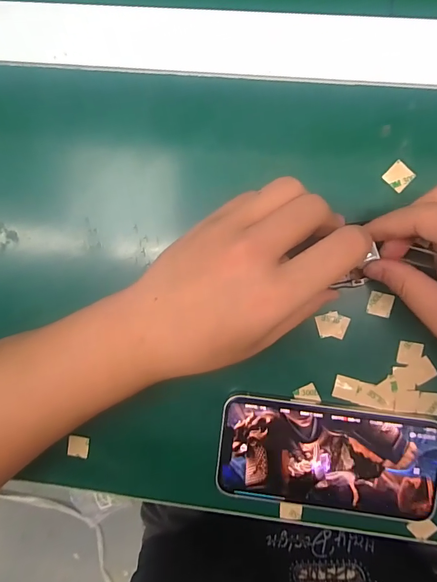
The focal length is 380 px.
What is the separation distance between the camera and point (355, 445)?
0.251 meters

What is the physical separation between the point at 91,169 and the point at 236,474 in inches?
31.71

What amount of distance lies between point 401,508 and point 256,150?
3.115 feet

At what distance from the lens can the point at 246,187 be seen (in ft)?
3.535

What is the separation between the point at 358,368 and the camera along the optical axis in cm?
25.4

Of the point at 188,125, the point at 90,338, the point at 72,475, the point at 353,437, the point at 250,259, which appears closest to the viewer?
the point at 250,259

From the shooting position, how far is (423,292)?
0.206 meters

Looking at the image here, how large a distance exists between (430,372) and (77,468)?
0.259 meters

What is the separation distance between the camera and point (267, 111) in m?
0.992

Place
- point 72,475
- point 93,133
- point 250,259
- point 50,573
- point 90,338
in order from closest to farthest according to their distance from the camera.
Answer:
point 250,259
point 90,338
point 72,475
point 93,133
point 50,573

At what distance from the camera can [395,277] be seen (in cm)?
21.7

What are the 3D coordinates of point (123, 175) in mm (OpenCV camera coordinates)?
(-235, -287, 936)

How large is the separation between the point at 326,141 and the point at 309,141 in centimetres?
4.4

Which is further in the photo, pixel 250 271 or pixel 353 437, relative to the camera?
pixel 353 437

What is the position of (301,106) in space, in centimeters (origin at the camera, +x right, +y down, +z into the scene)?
(21.5, -47.9, 98.0)

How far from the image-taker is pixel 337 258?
17.9cm

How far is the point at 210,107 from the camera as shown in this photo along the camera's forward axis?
967mm

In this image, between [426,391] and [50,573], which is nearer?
[426,391]

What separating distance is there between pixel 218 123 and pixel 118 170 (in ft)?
0.961

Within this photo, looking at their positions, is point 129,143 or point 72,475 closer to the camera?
point 72,475

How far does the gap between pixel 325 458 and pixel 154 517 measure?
0.287 metres

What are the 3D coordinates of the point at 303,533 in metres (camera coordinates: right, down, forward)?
(0.071, 0.202, 0.313)

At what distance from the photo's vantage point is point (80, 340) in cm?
21.4
